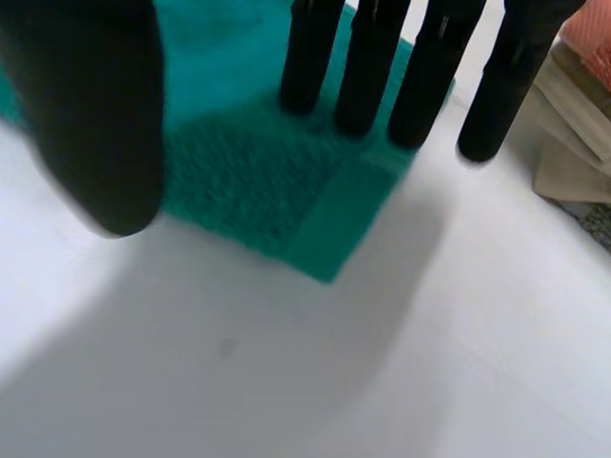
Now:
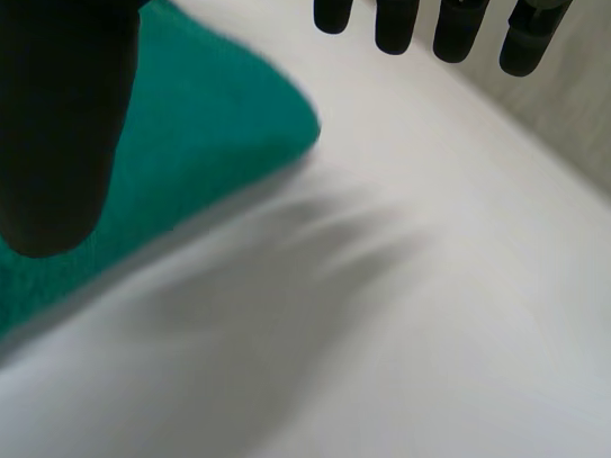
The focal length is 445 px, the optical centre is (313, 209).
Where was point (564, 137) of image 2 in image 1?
out of view
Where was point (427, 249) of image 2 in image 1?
out of view
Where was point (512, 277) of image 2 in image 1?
out of view
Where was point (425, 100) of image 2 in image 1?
out of view
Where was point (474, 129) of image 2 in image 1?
out of view
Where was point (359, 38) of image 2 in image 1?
out of view
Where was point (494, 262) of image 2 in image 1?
out of view
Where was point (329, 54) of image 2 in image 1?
out of view
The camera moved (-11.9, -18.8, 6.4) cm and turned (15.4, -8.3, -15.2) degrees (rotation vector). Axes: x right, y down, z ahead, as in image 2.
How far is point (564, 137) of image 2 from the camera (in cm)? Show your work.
In image 1: out of view, so can't triangulate
Estimated depth ≈ 57.4 cm
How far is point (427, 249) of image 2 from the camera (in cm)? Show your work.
In image 1: out of view, so can't triangulate
Estimated depth ≈ 28.7 cm
